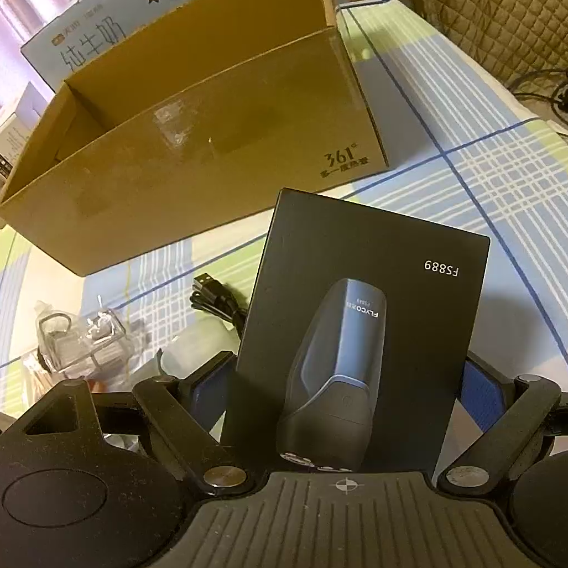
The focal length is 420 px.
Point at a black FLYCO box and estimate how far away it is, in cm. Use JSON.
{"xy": [357, 333], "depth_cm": 11.0}
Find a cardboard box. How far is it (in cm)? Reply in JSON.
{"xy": [179, 134], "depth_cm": 25.0}
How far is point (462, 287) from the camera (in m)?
0.118
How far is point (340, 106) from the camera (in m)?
0.255
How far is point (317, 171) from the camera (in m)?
0.302
